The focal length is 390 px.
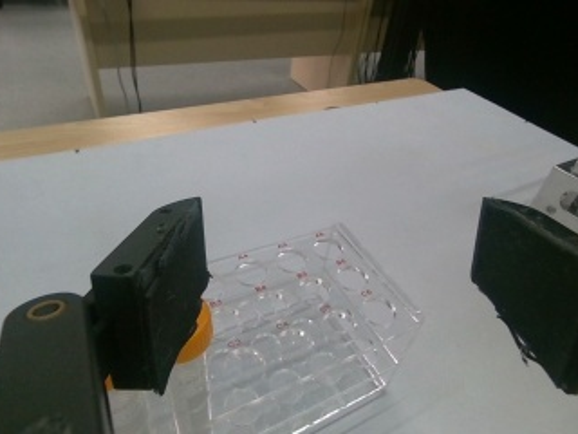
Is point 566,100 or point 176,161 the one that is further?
point 566,100

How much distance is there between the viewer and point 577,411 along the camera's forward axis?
0.778ft

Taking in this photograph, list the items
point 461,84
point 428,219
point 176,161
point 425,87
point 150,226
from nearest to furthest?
point 150,226
point 428,219
point 176,161
point 425,87
point 461,84

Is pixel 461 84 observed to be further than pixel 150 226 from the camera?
Yes

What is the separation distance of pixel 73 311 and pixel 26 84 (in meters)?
2.530

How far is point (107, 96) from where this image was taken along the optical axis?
5.365 ft

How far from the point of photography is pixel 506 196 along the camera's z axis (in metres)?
0.418

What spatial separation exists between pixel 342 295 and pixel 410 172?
10.73 inches

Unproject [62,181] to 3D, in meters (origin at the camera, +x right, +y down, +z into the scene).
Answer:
(-0.206, -0.032, 0.360)

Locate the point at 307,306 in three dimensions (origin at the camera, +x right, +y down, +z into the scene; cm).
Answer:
(1.0, 4.5, 19.6)

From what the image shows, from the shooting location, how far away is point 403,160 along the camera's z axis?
45.5 cm

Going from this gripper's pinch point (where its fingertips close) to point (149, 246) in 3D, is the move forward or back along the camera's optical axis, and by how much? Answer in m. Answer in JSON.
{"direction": "back", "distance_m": 0.038}

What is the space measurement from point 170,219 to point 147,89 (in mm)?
2246

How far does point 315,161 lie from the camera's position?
1.420 ft

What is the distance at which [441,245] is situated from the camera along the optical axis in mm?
346

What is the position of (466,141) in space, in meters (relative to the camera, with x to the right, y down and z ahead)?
(0.234, -0.099, 0.508)

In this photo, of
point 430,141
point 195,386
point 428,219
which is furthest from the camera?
point 430,141

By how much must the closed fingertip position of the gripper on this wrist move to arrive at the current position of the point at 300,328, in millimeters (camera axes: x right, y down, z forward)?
(-7, 51, 75)

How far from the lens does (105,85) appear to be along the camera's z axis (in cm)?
160.4

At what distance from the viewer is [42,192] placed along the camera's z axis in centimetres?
34.6

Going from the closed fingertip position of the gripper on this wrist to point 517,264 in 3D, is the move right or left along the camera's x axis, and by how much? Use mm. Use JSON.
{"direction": "right", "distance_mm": 37}

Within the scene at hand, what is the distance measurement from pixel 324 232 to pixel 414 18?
149.9cm

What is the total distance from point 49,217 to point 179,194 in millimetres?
105

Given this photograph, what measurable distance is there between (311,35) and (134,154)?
1500 millimetres

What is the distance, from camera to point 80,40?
143.6 cm

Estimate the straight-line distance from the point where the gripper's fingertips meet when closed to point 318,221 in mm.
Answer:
243

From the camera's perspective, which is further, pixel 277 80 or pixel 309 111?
pixel 277 80
